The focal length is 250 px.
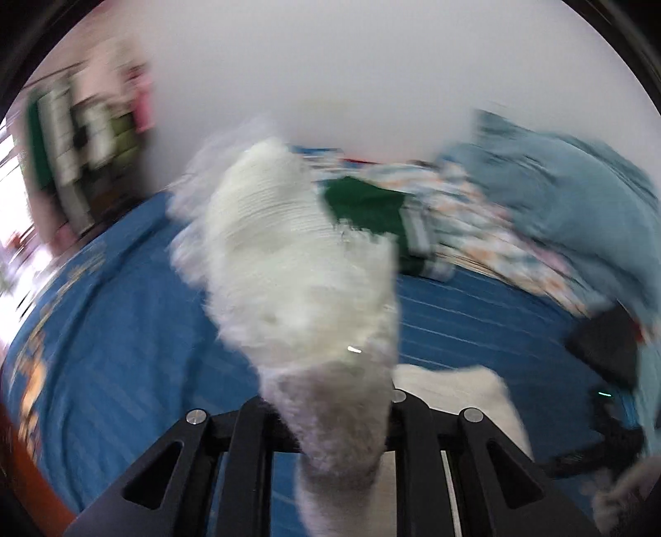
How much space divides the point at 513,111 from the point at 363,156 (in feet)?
2.635

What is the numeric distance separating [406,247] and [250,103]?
1117mm

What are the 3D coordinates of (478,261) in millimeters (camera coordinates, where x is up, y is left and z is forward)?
(56, -391, 603)

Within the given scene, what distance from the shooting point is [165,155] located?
4.109 ft

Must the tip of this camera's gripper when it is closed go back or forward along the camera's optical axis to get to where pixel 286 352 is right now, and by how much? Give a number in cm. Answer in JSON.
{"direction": "back", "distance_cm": 6.7}

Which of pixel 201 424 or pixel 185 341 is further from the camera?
pixel 185 341

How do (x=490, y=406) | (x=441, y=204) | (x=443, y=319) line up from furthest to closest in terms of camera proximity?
(x=441, y=204), (x=443, y=319), (x=490, y=406)

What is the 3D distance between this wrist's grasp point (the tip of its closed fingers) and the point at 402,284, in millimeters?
438

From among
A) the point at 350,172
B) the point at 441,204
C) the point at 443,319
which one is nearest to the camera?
the point at 443,319

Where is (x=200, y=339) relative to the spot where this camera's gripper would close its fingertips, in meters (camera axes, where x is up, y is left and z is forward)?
(-0.066, 0.233, 0.260)

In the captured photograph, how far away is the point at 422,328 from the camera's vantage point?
45.6 centimetres

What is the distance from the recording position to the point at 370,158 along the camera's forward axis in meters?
1.105

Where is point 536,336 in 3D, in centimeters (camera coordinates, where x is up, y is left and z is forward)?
(-13.2, -48.9, 45.3)

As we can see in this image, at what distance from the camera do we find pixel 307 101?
38.22 inches

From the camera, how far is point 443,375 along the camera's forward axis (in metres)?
0.382

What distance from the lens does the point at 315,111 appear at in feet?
3.283

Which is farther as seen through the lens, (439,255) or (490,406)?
(439,255)

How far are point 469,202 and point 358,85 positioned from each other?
2.346ft

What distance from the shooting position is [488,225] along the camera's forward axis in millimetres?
687

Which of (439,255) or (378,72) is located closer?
(439,255)

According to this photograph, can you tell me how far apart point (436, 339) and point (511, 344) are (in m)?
0.188

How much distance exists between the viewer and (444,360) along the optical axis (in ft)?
1.325

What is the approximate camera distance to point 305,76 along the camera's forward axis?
88.5 cm

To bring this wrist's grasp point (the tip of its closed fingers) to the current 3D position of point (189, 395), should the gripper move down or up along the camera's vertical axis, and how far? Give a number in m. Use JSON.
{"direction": "down", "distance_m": 0.140}

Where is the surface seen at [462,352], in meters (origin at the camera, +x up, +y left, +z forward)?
(-0.131, -0.242, 0.416)

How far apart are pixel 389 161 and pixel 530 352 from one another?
39.60 inches

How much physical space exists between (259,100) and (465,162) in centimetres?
101.5
